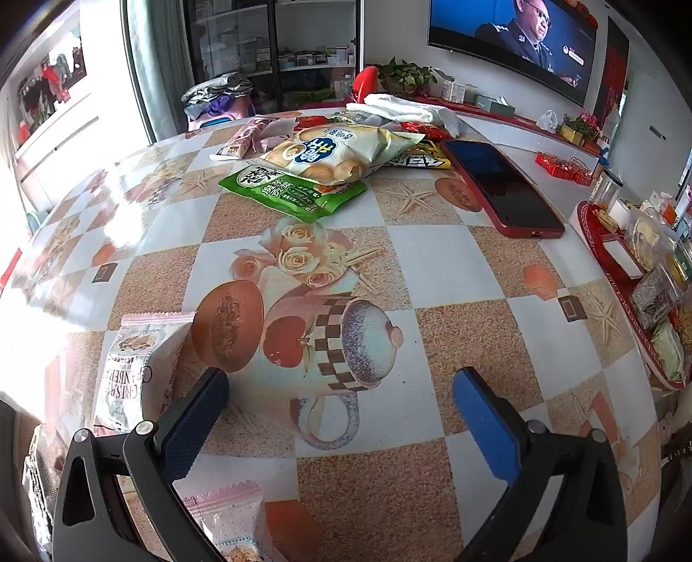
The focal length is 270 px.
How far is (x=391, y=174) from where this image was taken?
0.212m

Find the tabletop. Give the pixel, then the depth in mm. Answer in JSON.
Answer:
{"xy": [432, 267], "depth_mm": 148}

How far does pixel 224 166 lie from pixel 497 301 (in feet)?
0.871

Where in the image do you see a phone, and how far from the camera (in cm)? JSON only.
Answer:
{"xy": [501, 186], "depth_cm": 19.2}

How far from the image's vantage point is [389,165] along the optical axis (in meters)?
0.218

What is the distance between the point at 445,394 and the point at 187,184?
0.891 feet

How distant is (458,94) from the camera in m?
1.183

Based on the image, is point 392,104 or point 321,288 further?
point 392,104

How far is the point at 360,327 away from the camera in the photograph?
4.94 inches

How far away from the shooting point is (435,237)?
0.164 m

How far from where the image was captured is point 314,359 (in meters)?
0.116

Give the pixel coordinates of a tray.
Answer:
(605, 267)

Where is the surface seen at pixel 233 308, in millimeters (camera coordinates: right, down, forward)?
(-56, 8, 131)

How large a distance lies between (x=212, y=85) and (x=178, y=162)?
89.4cm

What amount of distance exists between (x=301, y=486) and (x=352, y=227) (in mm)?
147

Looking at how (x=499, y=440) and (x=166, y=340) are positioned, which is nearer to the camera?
(x=499, y=440)

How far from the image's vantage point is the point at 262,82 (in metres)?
1.019

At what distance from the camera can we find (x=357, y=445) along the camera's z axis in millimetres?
93

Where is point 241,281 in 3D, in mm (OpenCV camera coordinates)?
(-56, -7, 142)

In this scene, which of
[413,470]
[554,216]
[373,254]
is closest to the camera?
[413,470]
